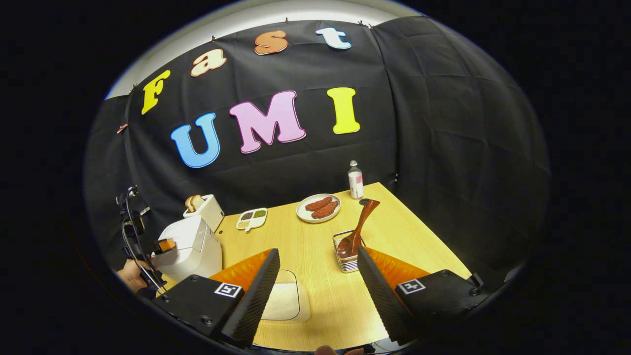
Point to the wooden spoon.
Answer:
[359,229]

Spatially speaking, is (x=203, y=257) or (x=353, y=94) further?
(x=353, y=94)

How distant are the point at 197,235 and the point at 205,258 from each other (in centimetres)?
8.2

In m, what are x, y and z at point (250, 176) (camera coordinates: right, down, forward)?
(-0.361, -0.027, 0.806)

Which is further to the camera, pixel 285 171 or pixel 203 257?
pixel 285 171

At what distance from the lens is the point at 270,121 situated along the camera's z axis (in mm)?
721

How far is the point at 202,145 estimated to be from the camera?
0.67m

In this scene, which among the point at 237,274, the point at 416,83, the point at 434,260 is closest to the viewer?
the point at 237,274

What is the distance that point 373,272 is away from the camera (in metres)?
0.09

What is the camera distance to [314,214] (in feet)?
2.09

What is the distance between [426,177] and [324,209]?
24.86 inches

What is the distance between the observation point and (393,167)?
96.7 cm

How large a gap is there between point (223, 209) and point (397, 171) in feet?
3.86

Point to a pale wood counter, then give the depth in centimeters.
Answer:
(315,246), 47.8 centimeters

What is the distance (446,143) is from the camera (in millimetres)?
579

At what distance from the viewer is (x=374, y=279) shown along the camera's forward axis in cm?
8.5

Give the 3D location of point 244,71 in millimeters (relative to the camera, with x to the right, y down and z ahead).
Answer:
(-391, -672, 570)

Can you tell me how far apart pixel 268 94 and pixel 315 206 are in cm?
67.6

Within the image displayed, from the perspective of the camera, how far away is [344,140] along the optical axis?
83.6cm
